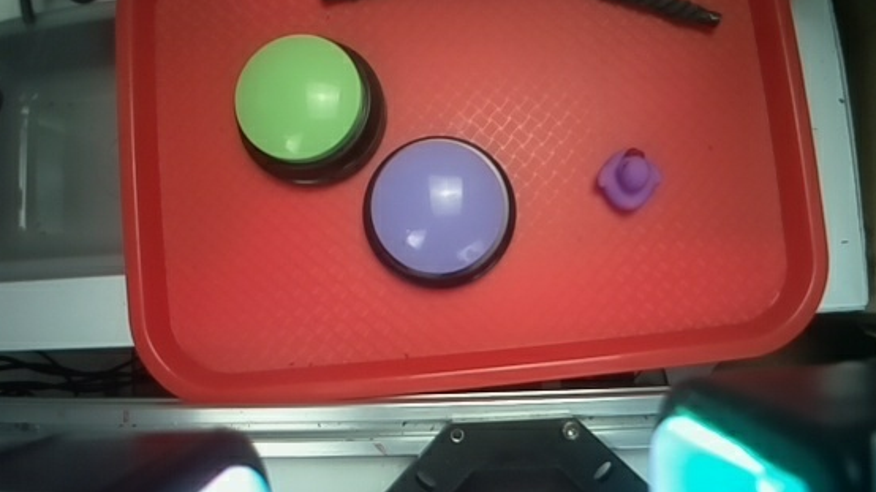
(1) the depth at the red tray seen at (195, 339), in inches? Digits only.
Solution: 12.1
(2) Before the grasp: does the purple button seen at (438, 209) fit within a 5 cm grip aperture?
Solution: no
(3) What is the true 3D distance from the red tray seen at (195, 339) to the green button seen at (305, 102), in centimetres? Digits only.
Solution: 15.5
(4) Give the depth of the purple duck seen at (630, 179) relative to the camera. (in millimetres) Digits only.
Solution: 290
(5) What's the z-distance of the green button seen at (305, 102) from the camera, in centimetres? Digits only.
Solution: 28.2
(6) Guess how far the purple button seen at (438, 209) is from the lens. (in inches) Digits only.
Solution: 11.1
